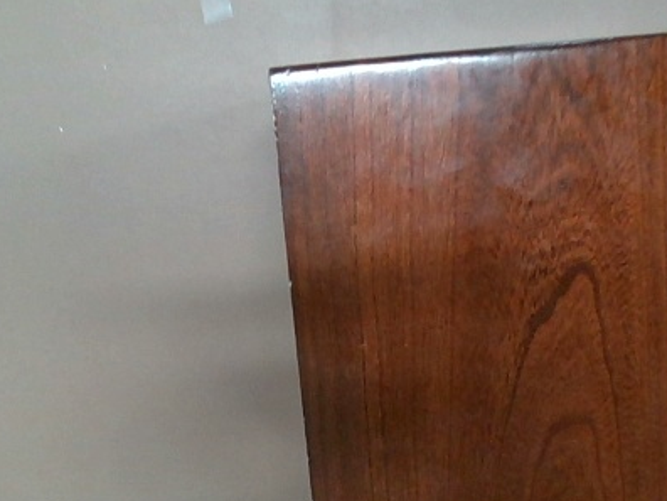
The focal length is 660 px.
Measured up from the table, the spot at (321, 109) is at 20.9 centimeters.
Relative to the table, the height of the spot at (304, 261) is 21.0 centimeters.
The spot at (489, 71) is 20.9 centimeters above the table.
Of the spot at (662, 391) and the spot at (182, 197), the spot at (662, 391) is higher.
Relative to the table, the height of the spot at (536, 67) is 20.9 centimeters.
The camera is 55.4 centimeters above the table.
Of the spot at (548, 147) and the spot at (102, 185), the spot at (548, 147) is higher.
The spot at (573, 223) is 20.9 centimeters above the table.
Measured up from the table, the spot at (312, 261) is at 21.0 centimeters.
